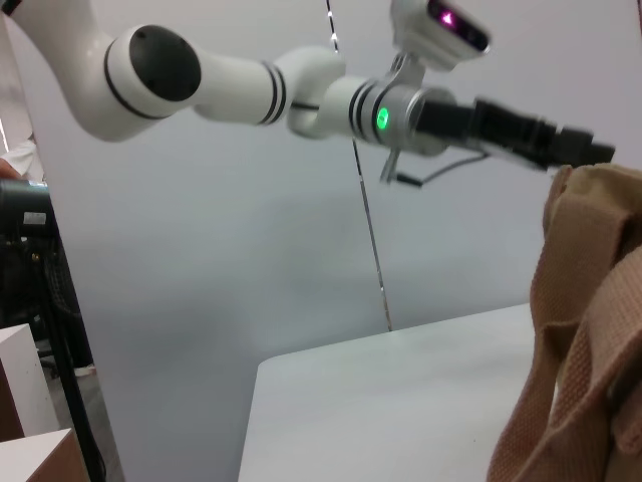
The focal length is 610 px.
Where along the depth axis is the spot at (226, 330), counting from the camera? In inches, please.
=> 33 inches.
Where along the depth axis is the spot at (310, 91), counting from the camera? In inches, please.
=> 25 inches.
Where along the depth axis is the spot at (482, 172), counting from the camera? In inches, please.
=> 34 inches.
Where along the depth axis is the spot at (56, 408), counting from the camera? In inches, please.
=> 123 inches.
Where along the depth axis is the spot at (248, 291), counting from the camera? In inches, please.
=> 33 inches.
Where along the depth axis is the spot at (171, 15), counting from the camera? In inches, please.
=> 31 inches.
Please tell me the depth of the spot at (146, 363) as seen from the camera. In inches, please.
=> 33 inches.
